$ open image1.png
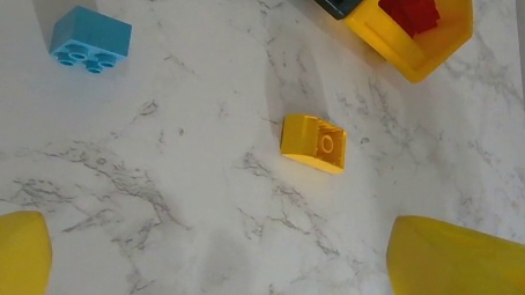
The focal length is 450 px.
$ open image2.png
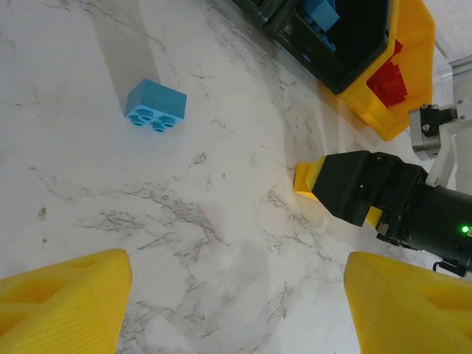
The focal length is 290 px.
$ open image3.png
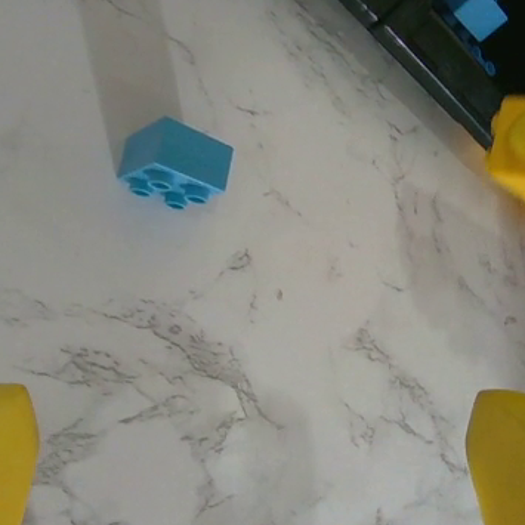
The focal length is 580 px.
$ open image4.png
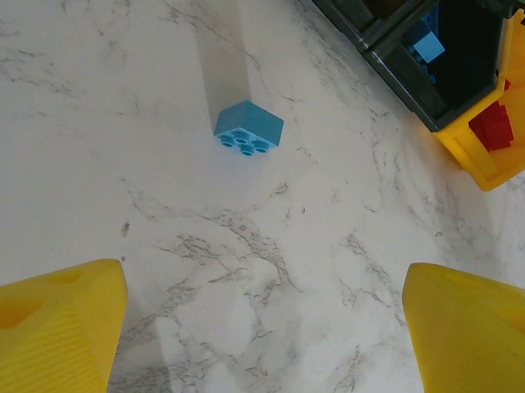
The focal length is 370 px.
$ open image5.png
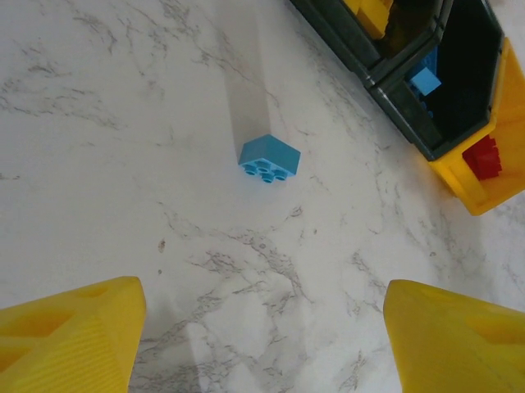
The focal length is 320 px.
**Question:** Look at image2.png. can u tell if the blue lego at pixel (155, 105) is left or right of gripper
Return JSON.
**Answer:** {"value": "left"}

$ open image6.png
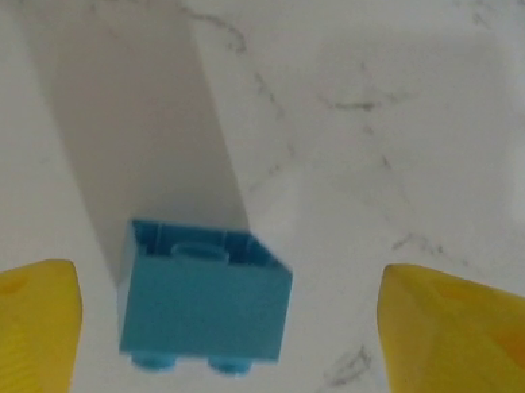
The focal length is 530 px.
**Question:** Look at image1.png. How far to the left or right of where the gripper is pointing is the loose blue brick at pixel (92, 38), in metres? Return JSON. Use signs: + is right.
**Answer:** {"right_m": -0.065}

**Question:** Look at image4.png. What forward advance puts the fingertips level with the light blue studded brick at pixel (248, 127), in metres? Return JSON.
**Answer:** {"value_m": 0.139}

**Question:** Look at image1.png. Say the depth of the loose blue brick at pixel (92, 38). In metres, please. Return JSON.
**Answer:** {"value_m": 0.227}

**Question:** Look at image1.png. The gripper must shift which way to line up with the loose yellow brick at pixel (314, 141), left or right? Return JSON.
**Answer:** {"value": "right"}

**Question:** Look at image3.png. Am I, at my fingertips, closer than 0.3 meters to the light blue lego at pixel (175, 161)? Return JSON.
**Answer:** {"value": true}

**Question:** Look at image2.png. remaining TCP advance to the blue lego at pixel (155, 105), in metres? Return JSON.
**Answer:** {"value_m": 0.116}

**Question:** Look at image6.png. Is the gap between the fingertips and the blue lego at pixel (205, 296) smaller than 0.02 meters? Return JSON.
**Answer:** {"value": true}

